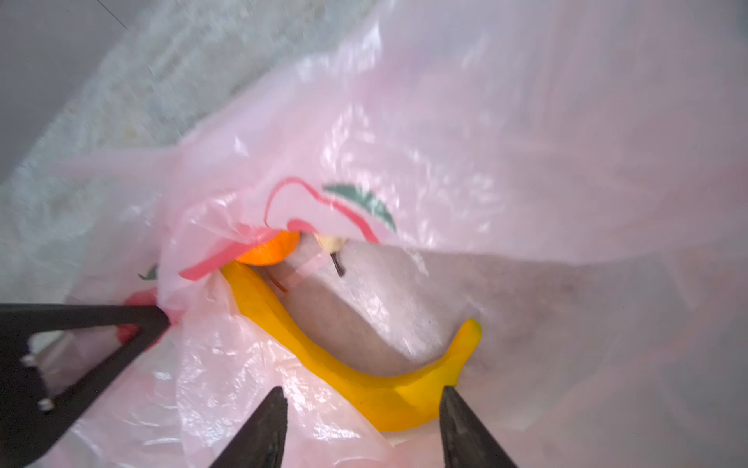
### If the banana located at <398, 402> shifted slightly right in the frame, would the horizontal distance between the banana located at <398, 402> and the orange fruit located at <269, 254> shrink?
No.

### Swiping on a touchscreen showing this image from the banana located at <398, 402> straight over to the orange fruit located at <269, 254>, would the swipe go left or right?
Left.

